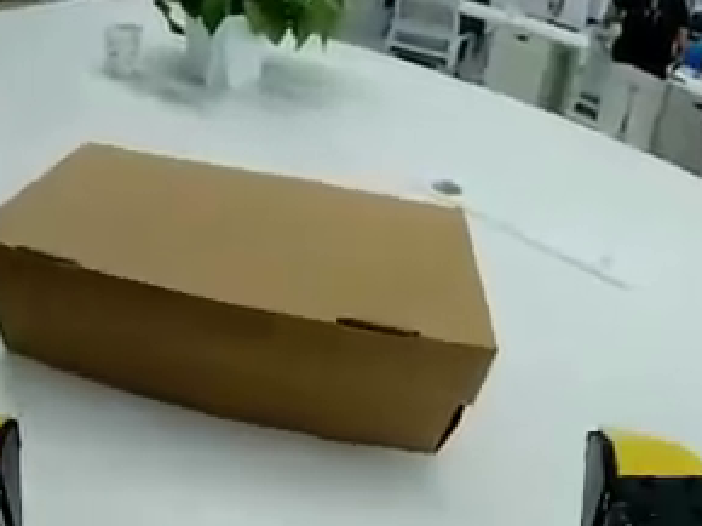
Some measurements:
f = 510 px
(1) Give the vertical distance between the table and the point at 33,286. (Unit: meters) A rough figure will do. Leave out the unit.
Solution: 0.07
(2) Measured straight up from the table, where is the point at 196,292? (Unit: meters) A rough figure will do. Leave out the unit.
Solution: 0.10
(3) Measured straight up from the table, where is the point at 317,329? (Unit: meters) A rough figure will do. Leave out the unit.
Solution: 0.09
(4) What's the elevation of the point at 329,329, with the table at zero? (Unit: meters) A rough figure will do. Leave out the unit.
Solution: 0.09
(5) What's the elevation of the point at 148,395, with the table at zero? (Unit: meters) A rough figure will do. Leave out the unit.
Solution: 0.00
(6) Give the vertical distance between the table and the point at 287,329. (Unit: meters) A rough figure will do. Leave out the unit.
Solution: 0.09
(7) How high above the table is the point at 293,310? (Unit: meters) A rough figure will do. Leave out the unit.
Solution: 0.10
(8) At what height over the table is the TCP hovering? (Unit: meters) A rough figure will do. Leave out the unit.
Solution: 0.15
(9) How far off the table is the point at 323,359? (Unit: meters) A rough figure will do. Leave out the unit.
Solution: 0.07
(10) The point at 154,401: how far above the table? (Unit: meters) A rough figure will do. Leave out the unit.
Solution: 0.00
